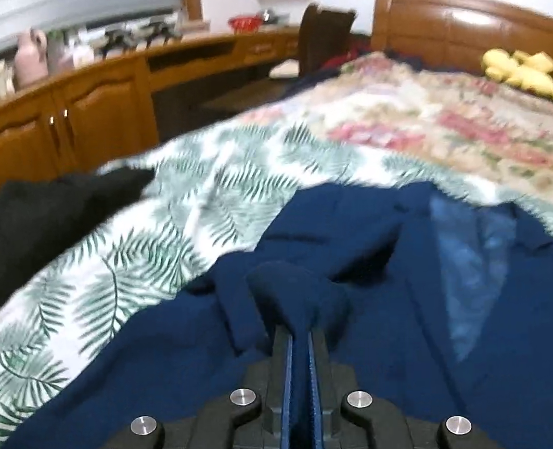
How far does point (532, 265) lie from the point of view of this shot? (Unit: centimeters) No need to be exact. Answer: Around 27 cm
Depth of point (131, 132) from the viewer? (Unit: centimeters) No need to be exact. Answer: Around 109 cm
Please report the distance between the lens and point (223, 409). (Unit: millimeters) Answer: Around 72 mm
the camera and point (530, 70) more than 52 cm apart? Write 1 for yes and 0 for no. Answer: 1
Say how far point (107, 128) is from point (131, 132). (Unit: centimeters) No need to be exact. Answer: Around 11 cm
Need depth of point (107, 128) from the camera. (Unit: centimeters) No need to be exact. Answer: Around 100 cm
